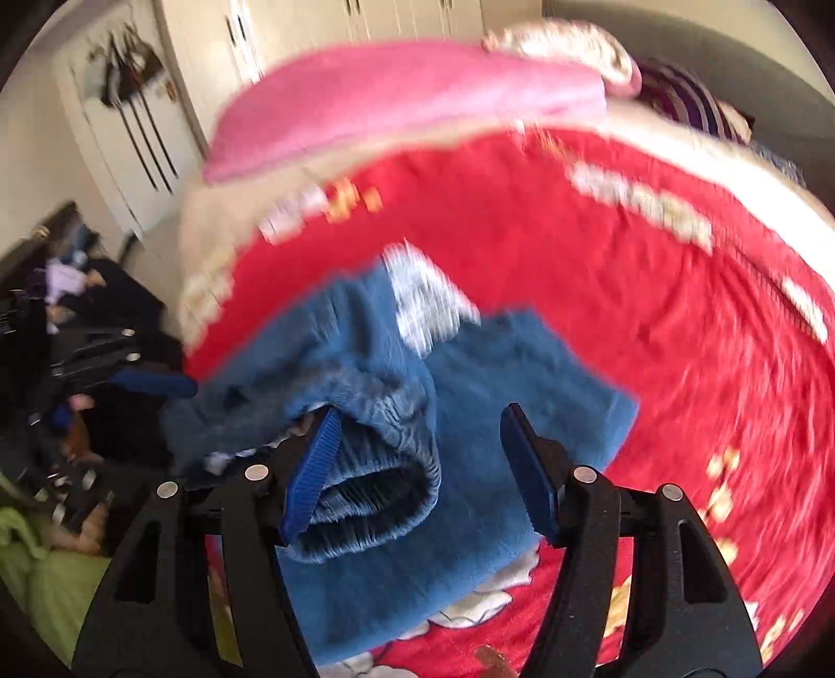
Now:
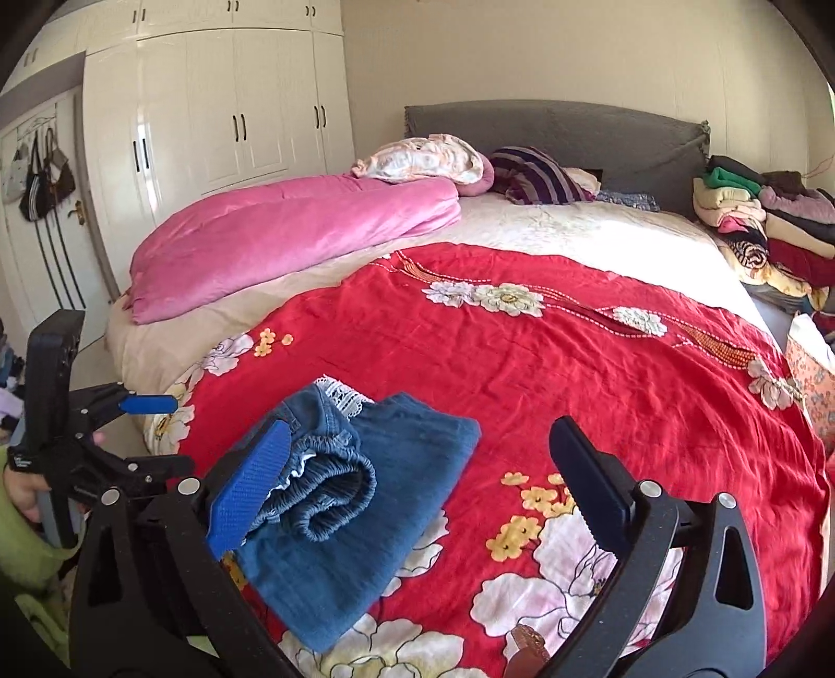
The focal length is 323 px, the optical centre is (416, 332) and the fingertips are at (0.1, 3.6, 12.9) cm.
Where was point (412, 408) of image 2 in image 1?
[542, 345]
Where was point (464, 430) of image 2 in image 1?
[619, 415]
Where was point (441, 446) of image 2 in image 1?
[576, 436]
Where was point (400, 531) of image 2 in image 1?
[458, 564]
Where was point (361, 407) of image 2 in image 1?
[458, 327]
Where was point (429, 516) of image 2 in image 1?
[513, 554]
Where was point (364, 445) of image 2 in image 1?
[445, 397]
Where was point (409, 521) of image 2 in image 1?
[478, 555]
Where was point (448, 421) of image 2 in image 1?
[597, 392]
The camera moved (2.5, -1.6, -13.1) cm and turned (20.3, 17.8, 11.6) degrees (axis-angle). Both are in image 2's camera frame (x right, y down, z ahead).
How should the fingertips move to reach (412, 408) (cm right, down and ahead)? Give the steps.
In image 1: (542, 345)
Lens distortion: too large to triangulate
Estimated depth ≈ 29.5 cm
Right of the camera = (x - centre x) × depth / focal length = (412 - 416) × 29.5 / 323 = -0.4 cm
Down from the camera = (y - centre y) × depth / focal length = (408 - 332) × 29.5 / 323 = 6.9 cm
Offset = (right, down, depth) - fingertips = (-0.4, 6.9, 29.5) - (0.1, 3.6, 12.9) = (-0.5, 3.3, 16.6) cm
Between the fingers? no
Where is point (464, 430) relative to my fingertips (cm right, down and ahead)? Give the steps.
In image 1: (619, 415)
Lens distortion: too large to triangulate
Estimated depth ≈ 26.8 cm
Right of the camera ≈ 4.1 cm
Down from the camera ≈ 8.4 cm
Offset = (right, down, depth) - fingertips = (4.1, 8.4, 26.8) - (0.1, 3.6, 12.9) = (4.0, 4.8, 13.9) cm
Between the fingers? no
